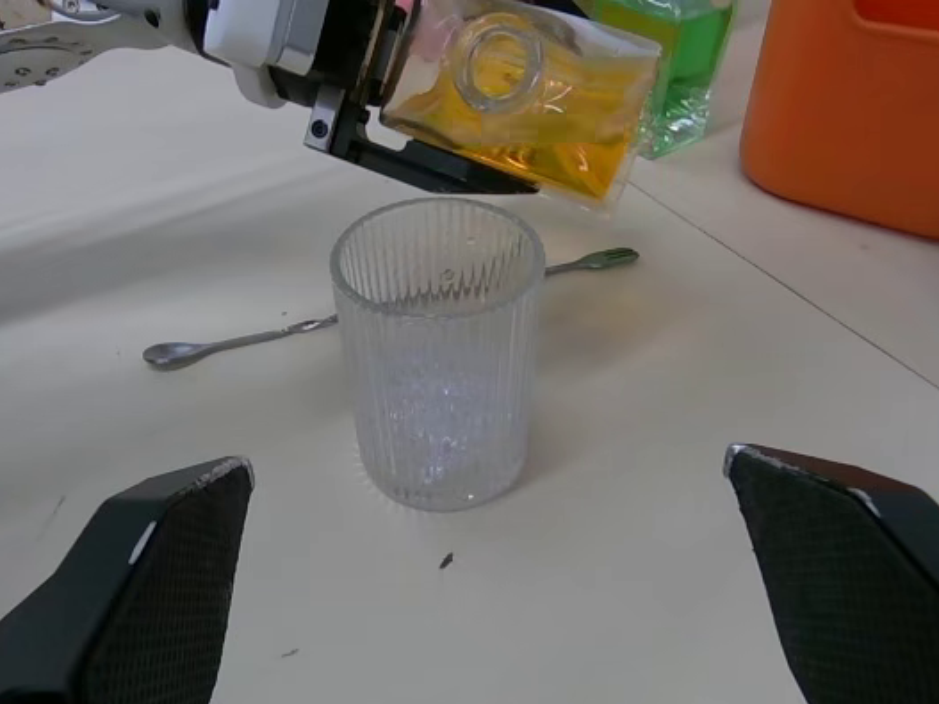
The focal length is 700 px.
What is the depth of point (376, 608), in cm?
24.2
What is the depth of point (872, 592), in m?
0.07
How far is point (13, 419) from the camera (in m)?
0.31
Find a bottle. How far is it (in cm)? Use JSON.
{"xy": [528, 90], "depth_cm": 23.5}
